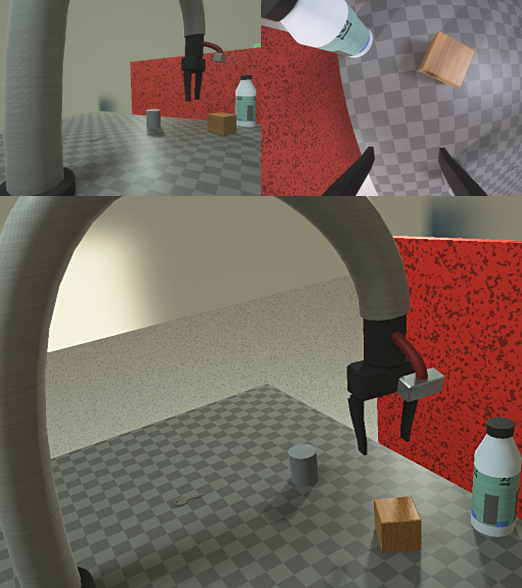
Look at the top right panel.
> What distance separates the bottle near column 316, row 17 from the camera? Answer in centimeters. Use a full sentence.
From where the picture was taken, the bottle near column 316, row 17 is about 6.6 cm away.
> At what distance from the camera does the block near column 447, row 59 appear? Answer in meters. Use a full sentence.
The camera sees the block near column 447, row 59 at a depth of 0.127 m.
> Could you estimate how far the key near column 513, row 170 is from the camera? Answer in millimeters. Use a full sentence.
The z-distance from the camera to the key near column 513, row 170 is 183 mm.
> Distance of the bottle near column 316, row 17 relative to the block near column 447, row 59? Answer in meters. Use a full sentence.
distance from the block near column 447, row 59 to the bottle near column 316, row 17 is roughly 0.126 m
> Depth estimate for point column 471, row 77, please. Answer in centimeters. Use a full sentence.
From the viewpoint of this photo, point column 471, row 77 is 17.0 cm away.
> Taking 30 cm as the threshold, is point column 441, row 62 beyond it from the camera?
no
